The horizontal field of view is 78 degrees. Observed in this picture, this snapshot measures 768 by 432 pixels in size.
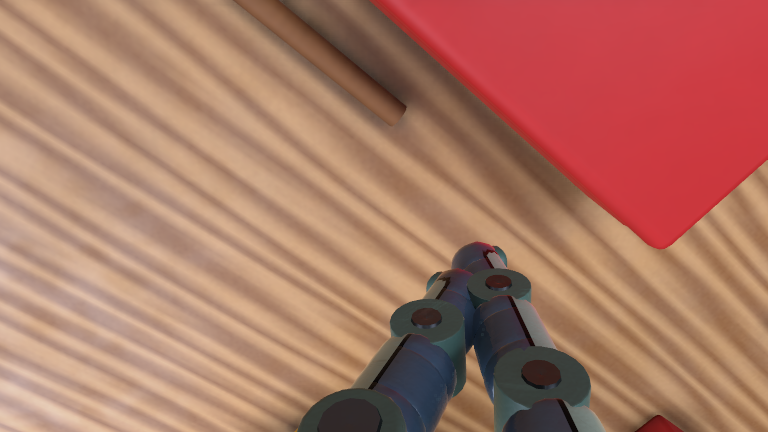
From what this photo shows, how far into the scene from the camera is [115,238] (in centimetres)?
32.6

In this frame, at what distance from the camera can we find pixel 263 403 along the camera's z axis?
399mm

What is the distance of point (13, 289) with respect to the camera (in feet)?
1.101

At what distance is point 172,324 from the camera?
35.9 cm

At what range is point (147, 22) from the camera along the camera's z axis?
27.3 cm

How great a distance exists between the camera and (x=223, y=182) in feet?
1.039

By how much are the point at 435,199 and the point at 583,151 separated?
120mm

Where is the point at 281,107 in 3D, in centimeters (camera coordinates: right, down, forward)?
(-6.4, -6.8, 30.0)

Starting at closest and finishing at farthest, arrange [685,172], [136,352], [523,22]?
[523,22], [685,172], [136,352]

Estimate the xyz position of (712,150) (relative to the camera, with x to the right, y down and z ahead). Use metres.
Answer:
(0.165, -0.033, 0.241)

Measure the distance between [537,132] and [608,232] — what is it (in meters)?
0.169

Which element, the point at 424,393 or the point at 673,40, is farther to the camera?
the point at 673,40

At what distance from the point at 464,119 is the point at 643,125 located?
0.111 m

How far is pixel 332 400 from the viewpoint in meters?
0.059

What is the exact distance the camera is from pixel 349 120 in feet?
1.007

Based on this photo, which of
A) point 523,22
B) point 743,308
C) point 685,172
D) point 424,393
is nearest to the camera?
point 424,393

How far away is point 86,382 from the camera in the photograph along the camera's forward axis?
0.374 meters

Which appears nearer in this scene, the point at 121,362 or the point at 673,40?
the point at 673,40

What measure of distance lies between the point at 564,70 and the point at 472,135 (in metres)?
0.104

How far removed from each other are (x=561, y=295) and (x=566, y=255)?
0.120 feet

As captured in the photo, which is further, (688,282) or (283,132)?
(688,282)

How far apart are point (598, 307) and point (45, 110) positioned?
41.5cm

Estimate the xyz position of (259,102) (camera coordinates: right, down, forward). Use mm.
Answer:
(-77, -71, 297)
